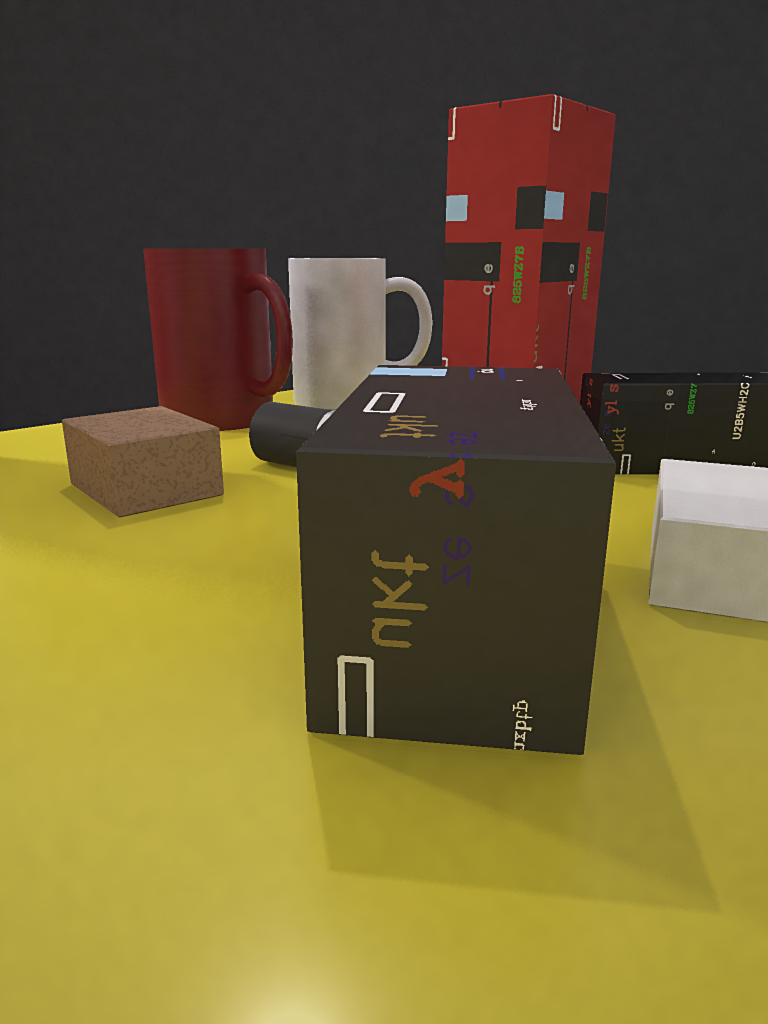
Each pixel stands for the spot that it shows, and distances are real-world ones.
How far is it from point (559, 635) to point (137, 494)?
22.3 centimetres

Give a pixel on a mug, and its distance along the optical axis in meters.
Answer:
[344, 325], 0.526 meters

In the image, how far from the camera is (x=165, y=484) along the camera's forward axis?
1.090ft

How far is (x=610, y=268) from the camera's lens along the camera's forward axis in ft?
10.594

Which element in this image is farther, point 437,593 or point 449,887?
point 437,593

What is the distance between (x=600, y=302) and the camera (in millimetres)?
3272

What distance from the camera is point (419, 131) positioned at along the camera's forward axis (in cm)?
290.4

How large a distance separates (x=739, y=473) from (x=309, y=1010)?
23.9 centimetres

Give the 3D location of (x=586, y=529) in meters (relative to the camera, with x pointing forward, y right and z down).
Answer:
(0.153, 0.042, 0.004)

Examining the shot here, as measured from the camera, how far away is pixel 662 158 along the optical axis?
311.4cm

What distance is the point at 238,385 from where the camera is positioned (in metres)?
0.475

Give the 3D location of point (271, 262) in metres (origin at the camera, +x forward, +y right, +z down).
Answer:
(2.962, -0.453, -1.004)

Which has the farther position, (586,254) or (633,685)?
(586,254)

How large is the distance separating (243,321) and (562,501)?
0.358m

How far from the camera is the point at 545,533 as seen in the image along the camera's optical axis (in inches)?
6.06

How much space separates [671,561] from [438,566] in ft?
0.366

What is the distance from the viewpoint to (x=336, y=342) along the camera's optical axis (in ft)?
1.737
